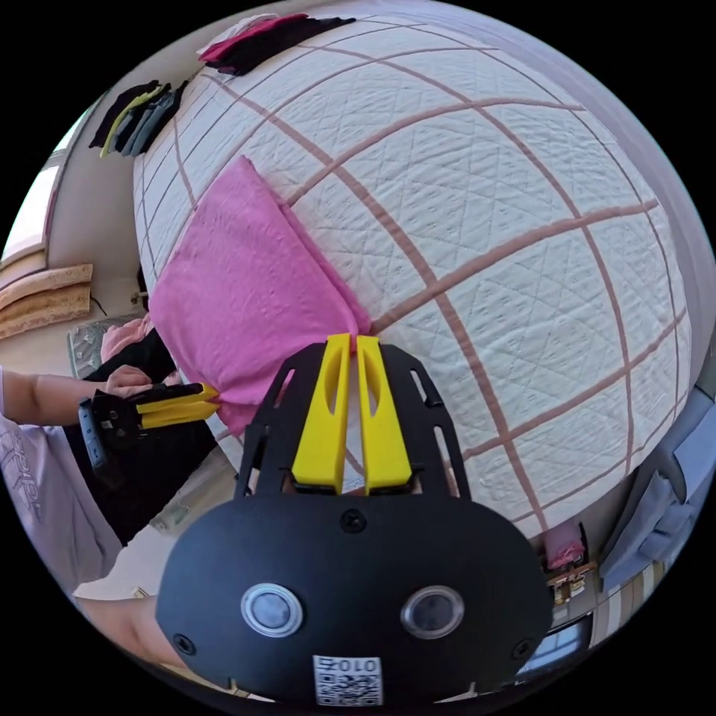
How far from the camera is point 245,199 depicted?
0.169 m

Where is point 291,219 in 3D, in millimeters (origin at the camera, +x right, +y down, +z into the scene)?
(-72, -156, 185)

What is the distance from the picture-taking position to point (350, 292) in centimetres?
19.3

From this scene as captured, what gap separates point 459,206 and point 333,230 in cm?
12.4

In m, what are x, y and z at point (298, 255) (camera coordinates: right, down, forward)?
(-0.059, -0.107, 0.181)

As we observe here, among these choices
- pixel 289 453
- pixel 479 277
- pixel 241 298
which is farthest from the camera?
pixel 241 298

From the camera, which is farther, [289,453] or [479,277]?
[479,277]

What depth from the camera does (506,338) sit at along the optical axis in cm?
16.5

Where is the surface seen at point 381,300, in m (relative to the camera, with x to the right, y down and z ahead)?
(0.021, -0.062, 0.191)

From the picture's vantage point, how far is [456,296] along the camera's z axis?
17.0 cm

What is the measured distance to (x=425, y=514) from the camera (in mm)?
46

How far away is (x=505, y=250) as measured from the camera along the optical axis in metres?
0.144

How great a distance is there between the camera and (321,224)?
0.185 meters

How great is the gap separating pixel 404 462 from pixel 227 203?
11.81 inches

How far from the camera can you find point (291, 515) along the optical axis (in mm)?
45

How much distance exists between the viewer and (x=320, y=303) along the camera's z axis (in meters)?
0.188

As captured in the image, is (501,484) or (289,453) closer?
(289,453)

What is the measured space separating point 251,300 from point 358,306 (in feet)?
0.373

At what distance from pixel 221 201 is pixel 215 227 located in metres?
0.033

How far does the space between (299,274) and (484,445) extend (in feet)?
0.865

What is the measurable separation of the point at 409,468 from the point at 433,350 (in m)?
0.146

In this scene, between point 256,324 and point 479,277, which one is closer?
point 479,277

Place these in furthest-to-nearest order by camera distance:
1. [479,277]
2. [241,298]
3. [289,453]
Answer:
[241,298]
[479,277]
[289,453]
